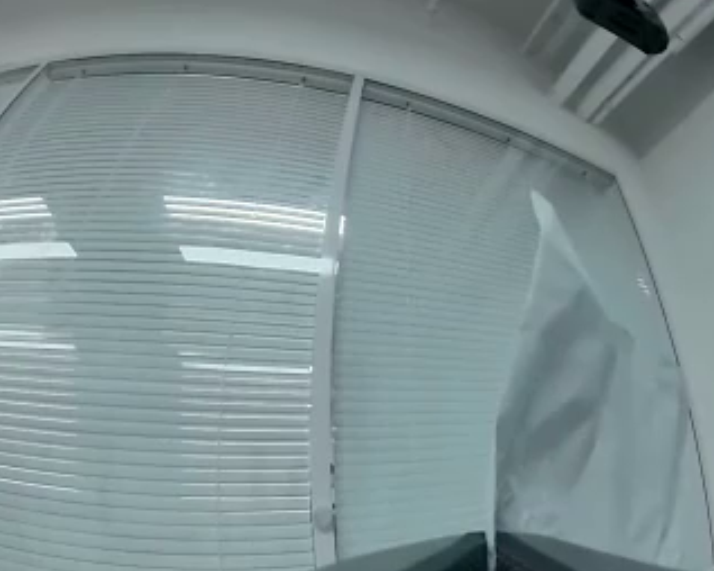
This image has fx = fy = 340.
- Could you estimate how far the point at <548, 149> is from the camera in mm?
= 1109
- Please tell me the depth of the point at <308, 349> as seen from the camera. Give it in mm.
= 624
- Which is farther out, the point at <506, 136> or the point at <205, 452>?
= point at <506, 136>
